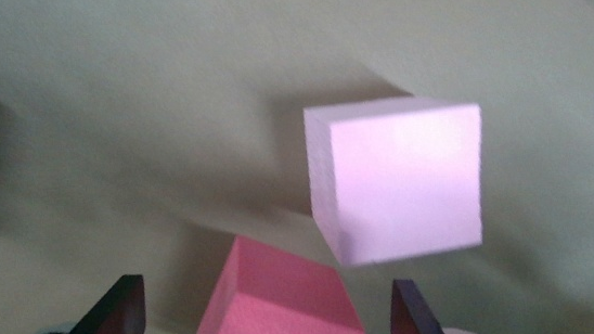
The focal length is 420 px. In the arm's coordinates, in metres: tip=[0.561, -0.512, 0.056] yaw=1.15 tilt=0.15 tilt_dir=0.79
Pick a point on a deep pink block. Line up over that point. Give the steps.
Deep pink block: at (275, 326)
Spot straight below the gripper: (266, 287)
Gap right in the picture ≈ 0.003 m
Gap up in the picture ≈ -0.013 m
Picture right, in the arm's axes = (cos(yaw), sin(yaw)) = (cos(1.15), sin(1.15)) = (0.408, 0.913)
Picture up, in the arm's axes = (-sin(yaw), cos(yaw)) = (-0.913, 0.408)
Move = gap right × picture right + gap up × picture up = 0.003 × (0.408, 0.913) + (-0.013) × (-0.913, 0.408) = (0.013, -0.003) m
Target = tip + move = (0.561, -0.512) + (0.013, -0.003) = (0.574, -0.515) m
Length of the move = √(0.013² + (-0.003)²) = 0.013 m
Lined up already (within 0.02 m)? 0.013 < 0.02, so yes
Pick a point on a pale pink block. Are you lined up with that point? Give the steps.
Pale pink block: at (395, 180)
Spot straight below the gripper: (266, 287)
Gap right in the picture ≈ 0.051 m
Gap up in the picture ≈ 0.046 m
Picture right, in the arm's axes = (cos(yaw), sin(yaw)) = (cos(1.15), sin(1.15)) = (0.408, 0.913)
Picture up, in the arm's axes = (-sin(yaw), cos(yaw)) = (-0.913, 0.408)
Move = gap right × picture right + gap up × picture up = 0.051 × (0.408, 0.913) + 0.046 × (-0.913, 0.408) = (-0.021, 0.065) m
Target = tip + move = (0.561, -0.512) + (-0.021, 0.065) = (0.540, -0.447) m
Length of the move = √((-0.021)² + 0.065²) = 0.068 m
Lined up (within 0.02 m)? 0.068 ≥ 0.02, so no
